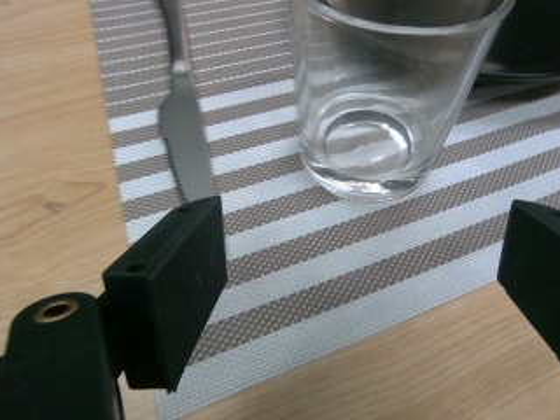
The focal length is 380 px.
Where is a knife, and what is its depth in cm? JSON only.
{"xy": [181, 118], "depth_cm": 19.6}
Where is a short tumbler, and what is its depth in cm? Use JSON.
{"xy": [389, 55], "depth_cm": 10.7}
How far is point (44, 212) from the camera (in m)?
0.163
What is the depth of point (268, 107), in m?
0.206
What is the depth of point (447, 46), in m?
0.105
